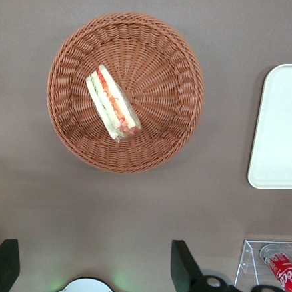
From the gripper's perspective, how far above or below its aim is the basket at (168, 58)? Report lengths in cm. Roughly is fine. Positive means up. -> +19
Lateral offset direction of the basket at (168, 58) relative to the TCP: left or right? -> right
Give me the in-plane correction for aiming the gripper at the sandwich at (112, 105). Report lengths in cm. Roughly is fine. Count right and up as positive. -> [+1, +10]
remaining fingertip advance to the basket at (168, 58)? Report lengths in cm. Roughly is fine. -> 36
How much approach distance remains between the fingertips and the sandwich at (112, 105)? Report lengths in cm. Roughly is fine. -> 30
